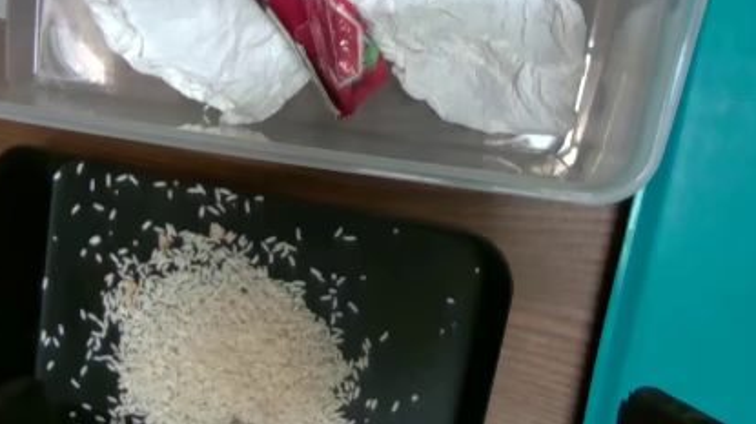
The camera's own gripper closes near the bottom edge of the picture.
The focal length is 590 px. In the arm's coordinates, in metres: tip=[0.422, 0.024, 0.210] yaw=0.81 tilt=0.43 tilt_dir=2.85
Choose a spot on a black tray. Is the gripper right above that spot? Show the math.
Black tray: pixel (423, 264)
Where the gripper would land: (419, 237)
Offset right in the picture ≈ 0.002 m
Offset up in the picture ≈ -0.014 m
Picture right, in the arm's axes = (cos(yaw), sin(yaw)) = (cos(0.81), sin(0.81)) = (0.689, 0.724)
Picture up, in the arm's axes = (-sin(yaw), cos(yaw)) = (-0.724, 0.689)
Move = offset right × picture right + offset up × picture up = 0.002 × (0.689, 0.724) + (-0.014) × (-0.724, 0.689) = (0.012, -0.008) m
Target = tip + move = (0.422, 0.024) + (0.012, -0.008) = (0.434, 0.016) m
Length of the move = √(0.012² + (-0.008)²) = 0.014 m
Lined up (within 0.02 m)? 0.014 < 0.02, so yes
